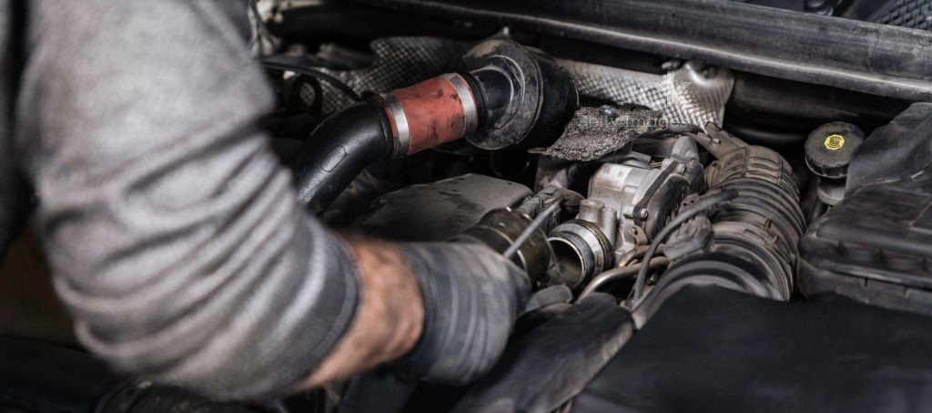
Query: Estimate depth: the ribbed hose located at (743, 232). (Unit: m) A rough figure will do. Number only.
Result: 1.2
Query: What distance separates the black electrical wire located at (673, 226) from the camera, in m? A rough figure will do. Number only.
Result: 1.2
Query: Does the black rubber hose located at (339, 153) measure less than 0.03 m from side to side?
Result: No
Query: What's the straight distance from the black electrical wire located at (673, 226) over to the silver metal clamp ring located at (399, 126), in m? A rough figure will do. Number only.
Result: 0.3
